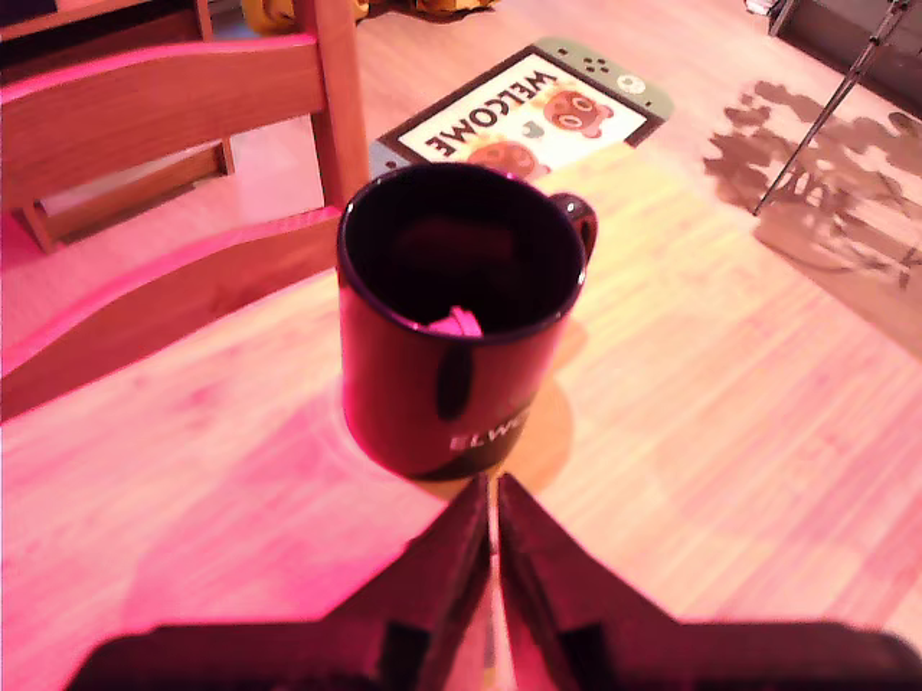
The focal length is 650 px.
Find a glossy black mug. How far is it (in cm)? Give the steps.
Location: (440, 241)
Endpoints: (393, 471), (487, 168)
Apparent span = sqrt((487 - 393)^2 + (471 - 168)^2) = 317 px
Real span ≈ 12.2 cm
Distance = focal length * real span / apparent span = 650 * 12.2 / 317 = 25.0 cm
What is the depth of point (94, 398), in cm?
26.4
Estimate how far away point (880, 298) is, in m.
1.471
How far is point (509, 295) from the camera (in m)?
0.260
